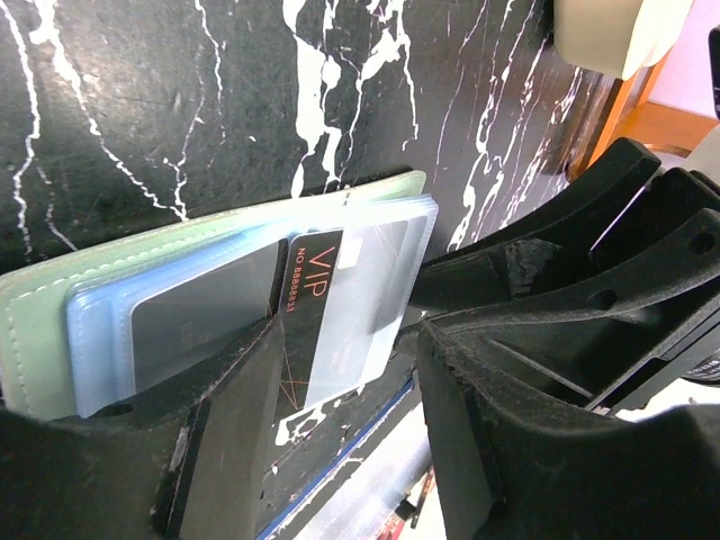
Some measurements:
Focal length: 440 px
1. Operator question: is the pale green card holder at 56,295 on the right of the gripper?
No.
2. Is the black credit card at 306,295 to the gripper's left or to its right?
It's left for the black credit card at 306,295.
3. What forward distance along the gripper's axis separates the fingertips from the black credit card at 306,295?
Still 1.0 cm.
